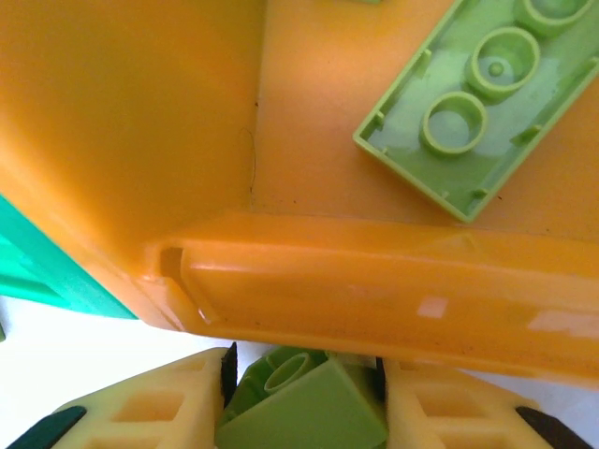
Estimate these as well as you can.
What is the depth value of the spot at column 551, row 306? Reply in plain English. Looks like 5.0 centimetres.
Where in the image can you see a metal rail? I can't spot any metal rail.
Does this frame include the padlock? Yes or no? No
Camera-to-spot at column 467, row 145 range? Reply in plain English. Approximately 8.4 centimetres.
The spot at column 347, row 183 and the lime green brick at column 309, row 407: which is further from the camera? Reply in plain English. Farther: the spot at column 347, row 183
